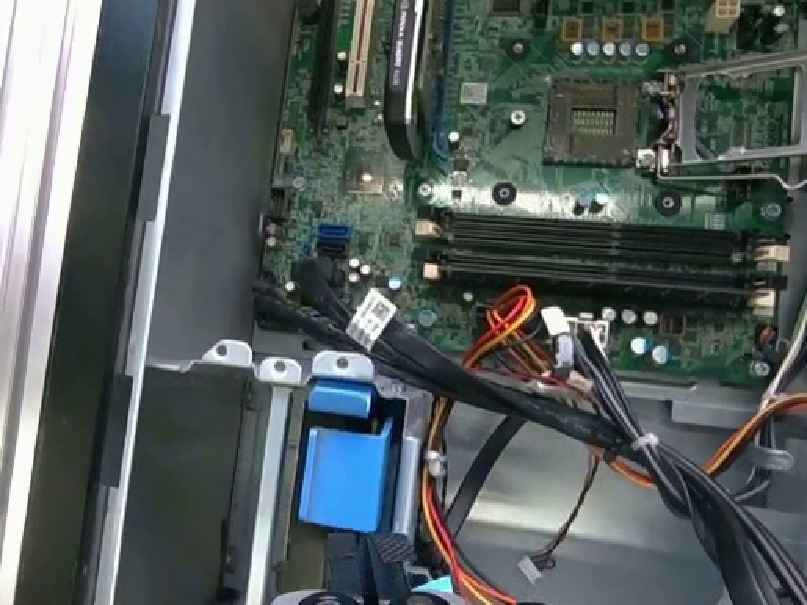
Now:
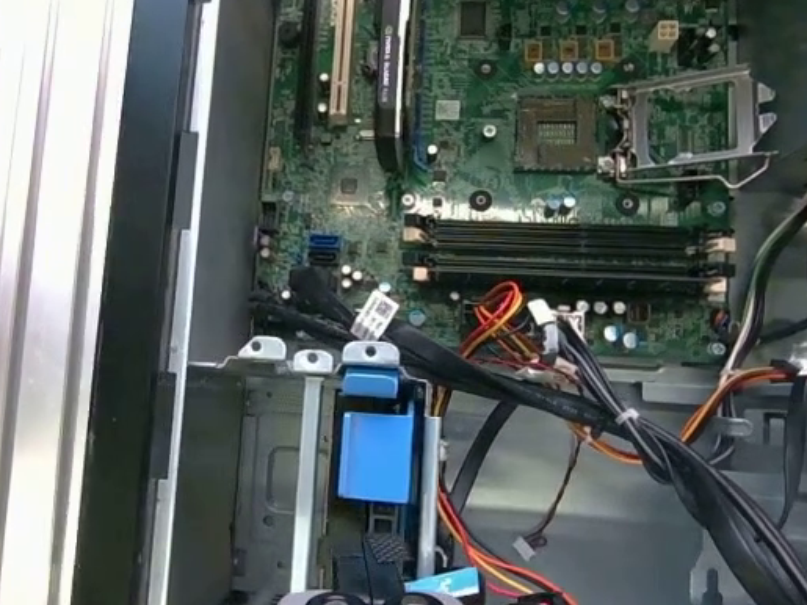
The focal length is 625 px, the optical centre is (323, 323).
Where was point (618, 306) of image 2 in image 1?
[649, 316]
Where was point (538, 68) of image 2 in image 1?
[576, 48]
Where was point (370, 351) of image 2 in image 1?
[342, 364]
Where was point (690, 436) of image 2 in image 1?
[718, 466]
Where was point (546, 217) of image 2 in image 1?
[575, 214]
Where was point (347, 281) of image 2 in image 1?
[354, 275]
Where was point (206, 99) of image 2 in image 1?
[180, 79]
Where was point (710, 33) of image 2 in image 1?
[778, 11]
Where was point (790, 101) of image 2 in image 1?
out of view
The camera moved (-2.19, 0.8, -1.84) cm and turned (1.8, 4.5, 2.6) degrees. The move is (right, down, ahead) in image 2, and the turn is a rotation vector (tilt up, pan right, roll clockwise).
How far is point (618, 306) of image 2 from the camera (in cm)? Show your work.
Match in image 1: (649, 316)
Lens distortion: small
Without the rotation = (649, 316) rotated by (-1.8, -4.5, -2.6) degrees = (589, 322)
Disparity in x = 589 − 618 = -29 px
Pixels from centre = 589 − 323 = 266 px
Depth = (focal length × move right − pixels from centre × move ahead) / disparity = (625 × (-2.19) − 266 × (-1.84)) / (-29) = (-1368.75 − (-489.44)) / (-29) = -879.31 / (-29) = 30.3 cm
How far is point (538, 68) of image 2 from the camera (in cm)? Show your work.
Match in image 1: (576, 48)
Lens distortion: small
Without the rotation = (576, 48) rotated by (-1.8, -4.5, -2.6) degrees = (506, 69)
Disparity in x = 506 − 538 = -32 px
Pixels from centre = 506 − 323 = 183 px
Depth = (focal length × move right − pixels from centre × move ahead) / disparity = (625 × (-2.19) − 183 × (-1.84)) / (-32) = (-1368.75 − (-336.72)) / (-32) = -1032.03 / (-32) = 32.3 cm
